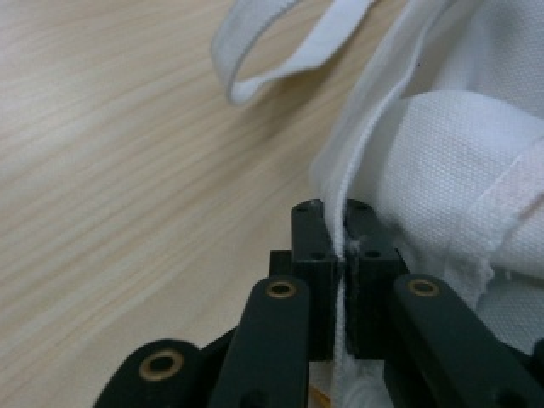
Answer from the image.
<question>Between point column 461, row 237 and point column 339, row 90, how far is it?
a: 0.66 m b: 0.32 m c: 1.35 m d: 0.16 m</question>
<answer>d</answer>
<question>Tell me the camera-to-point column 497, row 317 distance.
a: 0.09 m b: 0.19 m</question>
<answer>a</answer>
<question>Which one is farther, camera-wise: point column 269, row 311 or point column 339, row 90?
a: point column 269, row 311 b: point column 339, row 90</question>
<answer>b</answer>
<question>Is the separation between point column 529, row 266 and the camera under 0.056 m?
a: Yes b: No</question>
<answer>b</answer>
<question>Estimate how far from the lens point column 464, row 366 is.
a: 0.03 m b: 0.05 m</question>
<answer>b</answer>
